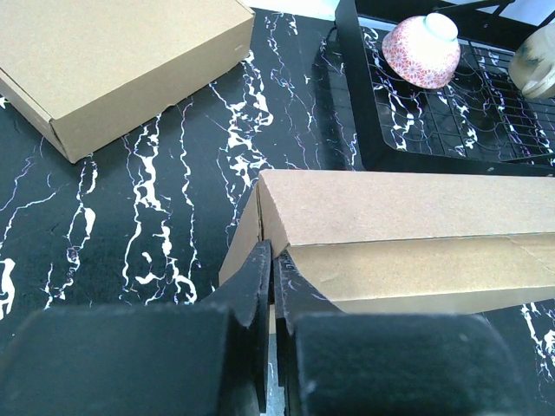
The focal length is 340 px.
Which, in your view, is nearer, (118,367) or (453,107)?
(118,367)

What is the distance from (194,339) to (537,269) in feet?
0.742

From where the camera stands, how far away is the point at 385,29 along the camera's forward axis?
554 millimetres

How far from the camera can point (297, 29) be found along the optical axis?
50.0 centimetres

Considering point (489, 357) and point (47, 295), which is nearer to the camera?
point (489, 357)

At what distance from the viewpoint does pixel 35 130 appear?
1.094 ft

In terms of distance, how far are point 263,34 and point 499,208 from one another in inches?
16.16

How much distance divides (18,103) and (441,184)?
35.8 centimetres

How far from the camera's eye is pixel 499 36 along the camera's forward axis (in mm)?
555

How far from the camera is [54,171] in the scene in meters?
0.322

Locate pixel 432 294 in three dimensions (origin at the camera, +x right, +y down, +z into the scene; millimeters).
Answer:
(79, 43, 173)

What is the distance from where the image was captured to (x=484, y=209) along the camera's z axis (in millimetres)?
180

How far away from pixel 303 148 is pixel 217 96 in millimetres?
122

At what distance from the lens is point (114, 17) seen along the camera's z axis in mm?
337

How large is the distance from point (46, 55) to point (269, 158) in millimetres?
232

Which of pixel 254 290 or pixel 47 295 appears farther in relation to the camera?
pixel 47 295

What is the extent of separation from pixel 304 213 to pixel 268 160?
261 mm

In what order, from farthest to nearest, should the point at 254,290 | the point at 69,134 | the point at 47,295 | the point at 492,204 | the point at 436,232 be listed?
the point at 69,134 → the point at 47,295 → the point at 492,204 → the point at 436,232 → the point at 254,290

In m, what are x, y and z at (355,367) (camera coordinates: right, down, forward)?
(0.008, 0.016, 0.035)

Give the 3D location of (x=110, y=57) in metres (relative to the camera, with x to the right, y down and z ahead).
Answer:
(-0.159, -0.146, 0.317)

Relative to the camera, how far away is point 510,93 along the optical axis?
1.891 feet

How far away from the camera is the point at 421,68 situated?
46.1cm

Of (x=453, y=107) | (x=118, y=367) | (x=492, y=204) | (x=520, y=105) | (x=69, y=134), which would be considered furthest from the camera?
(x=520, y=105)
